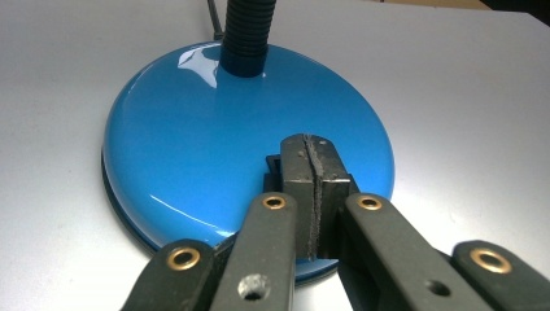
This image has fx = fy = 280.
Input: Can you tell how far the spot at pixel [457, 125] is from the camera? Give it in centimetres. Round it.
Output: 21 cm
Input: farther from camera: the spot at pixel [201, 266] or the spot at pixel [100, 121]?
Output: the spot at pixel [100, 121]
Input: camera to the spot at pixel [450, 82] distance pls
Give it in centimetres. Round it.
Output: 25 cm
Input: Is the spot at pixel [92, 166] in front of the spot at pixel [475, 231], as seen from the camera?
Output: yep
Input: Looking at this photo, what's the depth of the spot at pixel [21, 83]? Give it in centimetres. Round it.
Output: 15 cm
Input: How far off is the spot at pixel [21, 83] from the spot at pixel [475, 231]? Give it in centimetres. Round it.
Output: 25 cm
Input: distance the spot at pixel [100, 121] and the spot at pixel [450, 82]
Give it in centimetres. Round it.
Output: 27 cm
